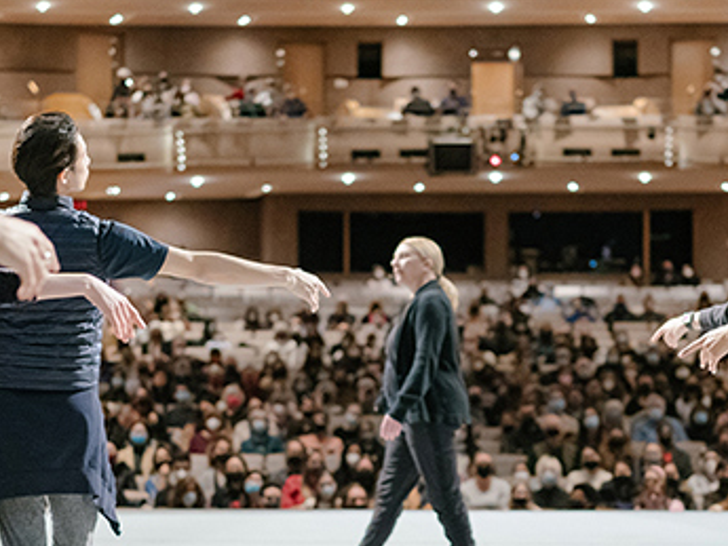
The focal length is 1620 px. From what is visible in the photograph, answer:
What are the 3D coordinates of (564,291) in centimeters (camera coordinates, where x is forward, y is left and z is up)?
(2422, -299, -29)

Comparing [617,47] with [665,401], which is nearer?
[665,401]

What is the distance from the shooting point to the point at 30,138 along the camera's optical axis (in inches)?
181

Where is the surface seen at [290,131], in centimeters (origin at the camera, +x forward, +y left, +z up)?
(2476, 111, 212)

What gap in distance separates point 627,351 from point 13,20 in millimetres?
14790

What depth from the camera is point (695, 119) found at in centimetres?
2436

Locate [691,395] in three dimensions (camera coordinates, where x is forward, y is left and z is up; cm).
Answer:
(1589, -322, -120)

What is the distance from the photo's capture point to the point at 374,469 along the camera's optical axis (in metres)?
12.6

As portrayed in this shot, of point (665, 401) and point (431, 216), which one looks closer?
point (665, 401)

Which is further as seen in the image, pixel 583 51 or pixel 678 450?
pixel 583 51

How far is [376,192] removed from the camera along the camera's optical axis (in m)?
27.8

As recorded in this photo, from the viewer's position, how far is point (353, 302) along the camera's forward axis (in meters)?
24.1

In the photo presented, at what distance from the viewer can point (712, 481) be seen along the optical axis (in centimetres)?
1239

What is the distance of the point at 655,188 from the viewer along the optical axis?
86.3 ft

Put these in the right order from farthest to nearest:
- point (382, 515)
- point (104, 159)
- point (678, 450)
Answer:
point (104, 159) → point (678, 450) → point (382, 515)

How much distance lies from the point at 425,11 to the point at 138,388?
41.1 feet

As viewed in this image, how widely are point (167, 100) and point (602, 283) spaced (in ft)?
24.7

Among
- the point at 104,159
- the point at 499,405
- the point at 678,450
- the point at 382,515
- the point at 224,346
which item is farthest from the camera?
the point at 104,159

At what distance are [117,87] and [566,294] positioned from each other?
833cm

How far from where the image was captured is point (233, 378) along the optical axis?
16.1 meters

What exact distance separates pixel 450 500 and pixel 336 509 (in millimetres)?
4370

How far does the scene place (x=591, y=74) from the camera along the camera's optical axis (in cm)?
2841

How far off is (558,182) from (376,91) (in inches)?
184
